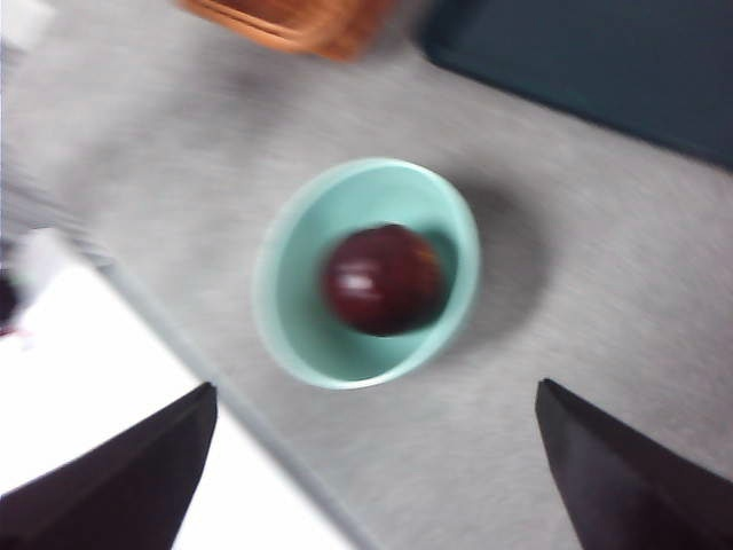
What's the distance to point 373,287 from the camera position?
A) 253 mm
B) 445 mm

A) 253 mm

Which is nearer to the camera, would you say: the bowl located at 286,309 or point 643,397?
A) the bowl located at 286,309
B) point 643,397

B) point 643,397

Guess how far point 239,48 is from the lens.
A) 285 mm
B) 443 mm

B) 443 mm

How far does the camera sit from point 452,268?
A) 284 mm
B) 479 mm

A) 284 mm

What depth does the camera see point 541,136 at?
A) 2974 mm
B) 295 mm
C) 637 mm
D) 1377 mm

B) 295 mm

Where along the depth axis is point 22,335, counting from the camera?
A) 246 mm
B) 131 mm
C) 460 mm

C) 460 mm

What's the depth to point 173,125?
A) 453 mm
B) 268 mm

A) 453 mm

